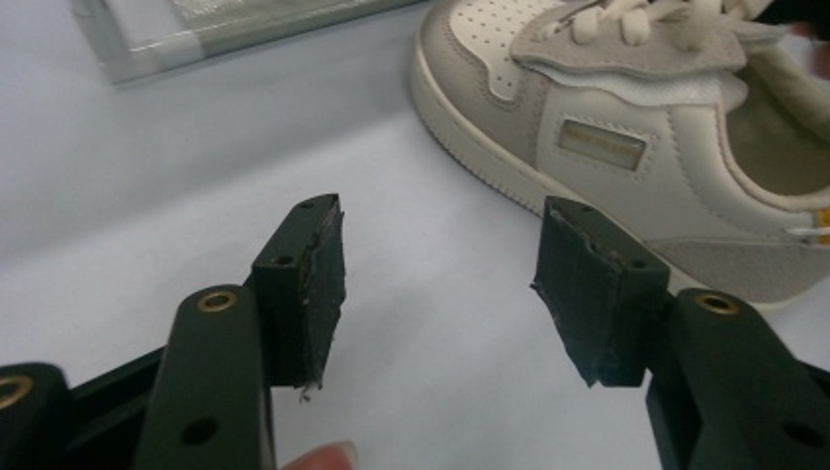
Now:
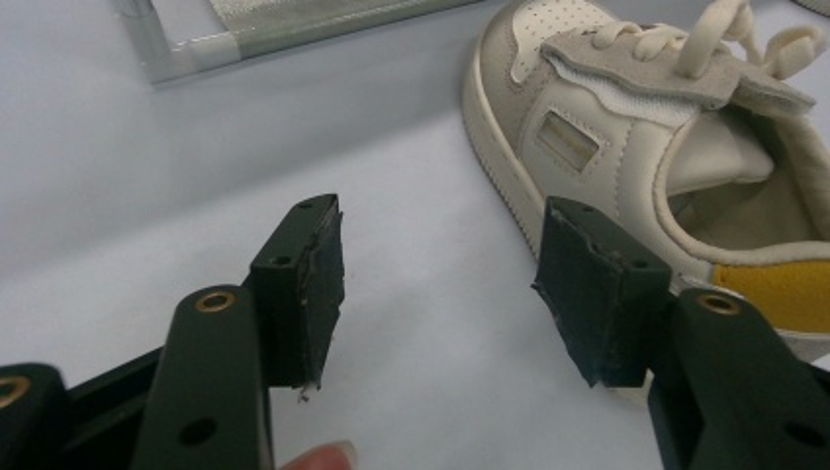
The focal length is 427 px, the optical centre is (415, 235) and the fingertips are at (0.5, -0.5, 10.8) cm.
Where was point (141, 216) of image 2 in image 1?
[105, 216]
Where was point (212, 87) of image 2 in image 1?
[174, 86]
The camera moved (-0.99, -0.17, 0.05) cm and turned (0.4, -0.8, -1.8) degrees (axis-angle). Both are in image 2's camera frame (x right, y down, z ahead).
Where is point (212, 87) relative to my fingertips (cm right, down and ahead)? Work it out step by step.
In image 1: (174, 86)
Lens distortion: small
With the camera's turn undone = (174, 86) rotated by (-0.4, 0.8, 1.8) degrees = (187, 83)
Shift in x = 187 - 212 = -25 px
Pixels from centre = 187 - 415 = -228 px
Depth = (focal length × move right - pixels from centre × move ahead) / shift = (427 × (-0.99) - (-228) × 0.05) / (-25) = (-422.73 - (-11.4)) / (-25) = -411.33 / (-25) = 16.5 cm
Right of the camera = (x - centre x) × depth / focal length = (212 - 415) × 16.5 / 427 = -7.8 cm
Down from the camera = (y - centre y) × depth / focal length = (87 - 235) × 16.5 / 427 = -5.7 cm
From the fingertips = (right, down, depth) - fingertips = (-7.8, -5.7, 16.5) - (0.5, -0.5, 10.8) = (-8.3, -5.2, 5.7) cm
Is that point where the fingertips would close? no
